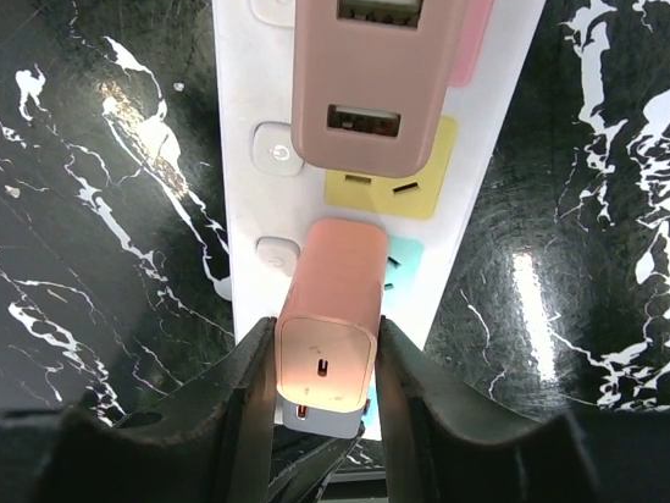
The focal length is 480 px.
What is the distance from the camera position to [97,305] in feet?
0.811

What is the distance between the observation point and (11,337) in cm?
27.8

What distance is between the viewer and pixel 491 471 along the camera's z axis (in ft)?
0.153

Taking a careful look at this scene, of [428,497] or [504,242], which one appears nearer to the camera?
[428,497]

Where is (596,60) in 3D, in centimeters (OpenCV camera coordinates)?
(7.7, -5.6, 14.1)

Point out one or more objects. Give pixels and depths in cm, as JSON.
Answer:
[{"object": "plug", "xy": [330, 308], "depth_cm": 12.6}, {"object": "mauve adapter", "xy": [370, 70], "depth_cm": 7.7}]

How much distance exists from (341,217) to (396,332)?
43 millimetres

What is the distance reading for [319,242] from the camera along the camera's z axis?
0.143 meters

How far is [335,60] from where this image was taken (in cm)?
7.7

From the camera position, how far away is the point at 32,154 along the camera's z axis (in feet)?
0.625

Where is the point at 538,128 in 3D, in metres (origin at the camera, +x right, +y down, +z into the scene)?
(0.066, -0.040, 0.157)

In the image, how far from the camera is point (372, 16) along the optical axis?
75 mm

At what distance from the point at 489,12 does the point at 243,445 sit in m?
0.107

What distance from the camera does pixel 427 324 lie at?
0.590 feet

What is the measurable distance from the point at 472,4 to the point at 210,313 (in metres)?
0.182

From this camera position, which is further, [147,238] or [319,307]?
[147,238]

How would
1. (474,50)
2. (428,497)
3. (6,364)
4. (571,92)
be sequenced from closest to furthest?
(428,497), (474,50), (571,92), (6,364)

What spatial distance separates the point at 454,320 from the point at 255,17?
0.154 meters
